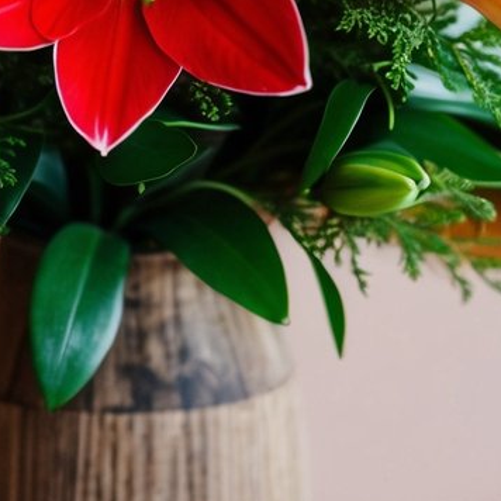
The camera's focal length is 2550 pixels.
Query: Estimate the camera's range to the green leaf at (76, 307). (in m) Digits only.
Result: 1.121
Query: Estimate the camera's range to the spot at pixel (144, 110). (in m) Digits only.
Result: 1.056
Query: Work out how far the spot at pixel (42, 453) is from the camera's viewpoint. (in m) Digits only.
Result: 1.182
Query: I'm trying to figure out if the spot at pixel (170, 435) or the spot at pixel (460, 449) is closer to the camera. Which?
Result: spot at pixel (170, 435)
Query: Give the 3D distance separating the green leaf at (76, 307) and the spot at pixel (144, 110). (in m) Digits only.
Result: 0.115
